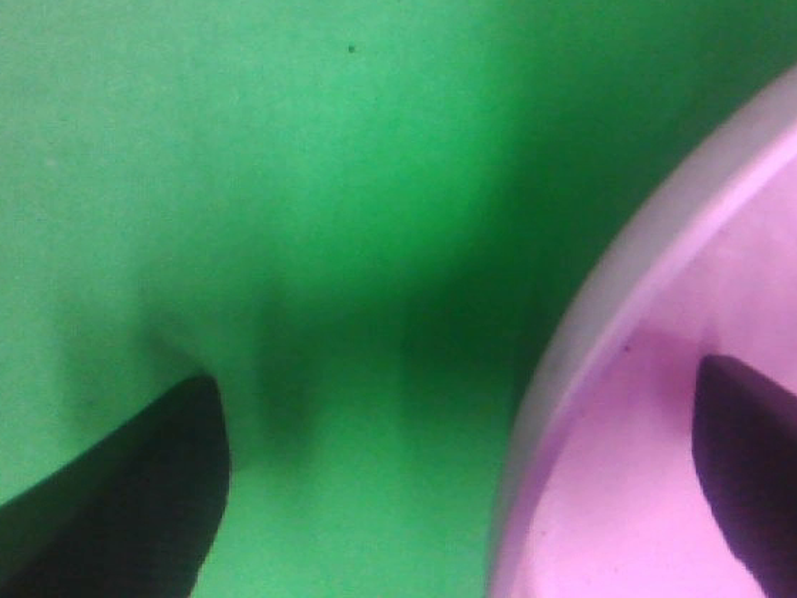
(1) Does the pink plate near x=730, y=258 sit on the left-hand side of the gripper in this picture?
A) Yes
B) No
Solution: B
